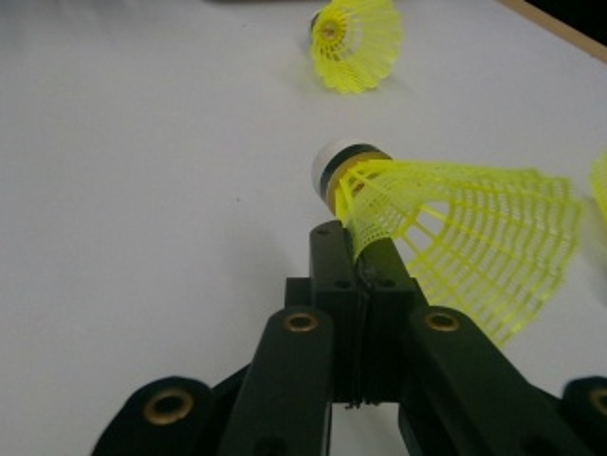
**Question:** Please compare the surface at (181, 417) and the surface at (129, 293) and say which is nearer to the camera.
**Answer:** surface at (181, 417)

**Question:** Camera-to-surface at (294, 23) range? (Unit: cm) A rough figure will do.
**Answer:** 35

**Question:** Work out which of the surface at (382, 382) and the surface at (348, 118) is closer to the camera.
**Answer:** surface at (382, 382)

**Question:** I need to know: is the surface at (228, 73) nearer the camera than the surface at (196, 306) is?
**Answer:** nope

